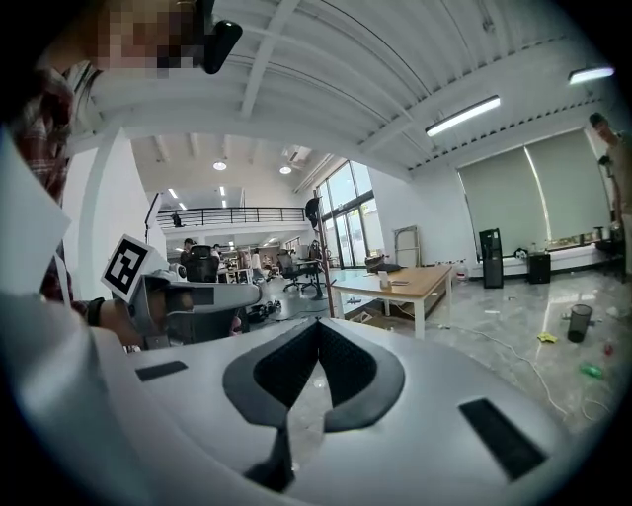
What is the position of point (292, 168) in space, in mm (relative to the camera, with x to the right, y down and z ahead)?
(-1346, -4065, 7114)

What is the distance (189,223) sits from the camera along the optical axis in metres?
5.386

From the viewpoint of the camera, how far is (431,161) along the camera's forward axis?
9.507 ft

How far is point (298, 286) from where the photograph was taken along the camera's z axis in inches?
156.69

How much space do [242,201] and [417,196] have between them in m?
6.818

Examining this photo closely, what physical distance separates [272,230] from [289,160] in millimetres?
3372

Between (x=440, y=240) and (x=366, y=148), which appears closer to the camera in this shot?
(x=366, y=148)

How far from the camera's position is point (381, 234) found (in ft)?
15.706

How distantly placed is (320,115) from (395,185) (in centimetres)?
312.2

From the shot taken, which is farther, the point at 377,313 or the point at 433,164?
the point at 433,164

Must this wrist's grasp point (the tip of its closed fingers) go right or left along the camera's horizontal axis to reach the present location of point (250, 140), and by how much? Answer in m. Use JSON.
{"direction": "left", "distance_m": 2.690}

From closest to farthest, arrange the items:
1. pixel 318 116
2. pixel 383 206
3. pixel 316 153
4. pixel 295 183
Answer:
1. pixel 318 116
2. pixel 383 206
3. pixel 316 153
4. pixel 295 183

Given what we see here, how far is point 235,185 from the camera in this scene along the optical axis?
597.9 centimetres

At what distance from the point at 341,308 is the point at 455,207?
343.3cm

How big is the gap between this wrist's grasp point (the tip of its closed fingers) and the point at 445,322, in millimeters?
2327

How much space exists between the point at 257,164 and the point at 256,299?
7.877 m

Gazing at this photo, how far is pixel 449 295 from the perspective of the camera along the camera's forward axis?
137.3 centimetres

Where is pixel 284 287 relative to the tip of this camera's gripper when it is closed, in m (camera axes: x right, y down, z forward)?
(-1.004, 1.126, 4.183)

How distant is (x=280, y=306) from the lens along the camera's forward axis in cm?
253.5

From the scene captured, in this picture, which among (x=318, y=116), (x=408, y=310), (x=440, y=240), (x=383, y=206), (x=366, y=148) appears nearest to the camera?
(x=318, y=116)

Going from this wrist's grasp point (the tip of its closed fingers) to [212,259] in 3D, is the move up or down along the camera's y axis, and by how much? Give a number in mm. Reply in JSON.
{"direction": "down", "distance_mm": 120}

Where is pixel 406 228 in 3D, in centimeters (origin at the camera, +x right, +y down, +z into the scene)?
(239.0, -50.9, 373.1)

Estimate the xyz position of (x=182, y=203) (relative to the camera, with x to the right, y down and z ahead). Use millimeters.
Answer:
(-5911, -1915, 4977)

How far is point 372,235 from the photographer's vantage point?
5122mm

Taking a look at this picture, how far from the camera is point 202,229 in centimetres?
553.0

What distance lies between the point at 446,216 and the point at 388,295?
3209mm

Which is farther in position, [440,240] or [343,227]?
[343,227]
